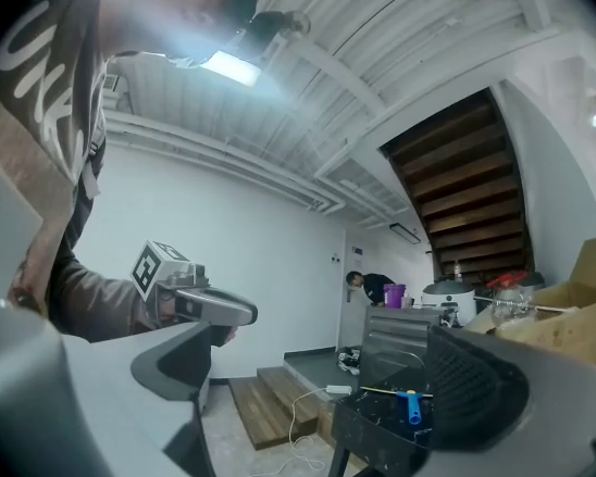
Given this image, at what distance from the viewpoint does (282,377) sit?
1.527m

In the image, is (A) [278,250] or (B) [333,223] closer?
(A) [278,250]

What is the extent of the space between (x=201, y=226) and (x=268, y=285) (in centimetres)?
107.9

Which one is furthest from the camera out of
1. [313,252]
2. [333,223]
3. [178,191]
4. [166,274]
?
[333,223]

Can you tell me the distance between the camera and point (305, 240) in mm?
2494

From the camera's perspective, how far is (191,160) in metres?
1.757

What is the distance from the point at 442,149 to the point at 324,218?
1952mm

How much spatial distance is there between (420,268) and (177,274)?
5.530 m

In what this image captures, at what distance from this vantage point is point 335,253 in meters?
2.755

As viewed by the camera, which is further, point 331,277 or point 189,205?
point 331,277

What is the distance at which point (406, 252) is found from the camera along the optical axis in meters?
3.896

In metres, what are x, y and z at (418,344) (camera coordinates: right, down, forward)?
(0.656, 0.584, 0.667)

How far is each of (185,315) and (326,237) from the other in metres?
2.619

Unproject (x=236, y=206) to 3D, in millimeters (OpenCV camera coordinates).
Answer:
(-794, -410, 2065)

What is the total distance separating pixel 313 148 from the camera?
6.263 feet

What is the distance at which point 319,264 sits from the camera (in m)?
2.530

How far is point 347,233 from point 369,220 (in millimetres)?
483

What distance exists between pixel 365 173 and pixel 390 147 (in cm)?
62.6

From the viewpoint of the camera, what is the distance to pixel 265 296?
6.565 ft

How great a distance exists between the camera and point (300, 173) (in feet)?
7.752

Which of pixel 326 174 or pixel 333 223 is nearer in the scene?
pixel 326 174

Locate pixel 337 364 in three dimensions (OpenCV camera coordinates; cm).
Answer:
(50.7, 167.4, 180.1)

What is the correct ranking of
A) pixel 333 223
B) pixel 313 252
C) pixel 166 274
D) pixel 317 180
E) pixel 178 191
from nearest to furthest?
pixel 166 274 < pixel 178 191 < pixel 317 180 < pixel 313 252 < pixel 333 223
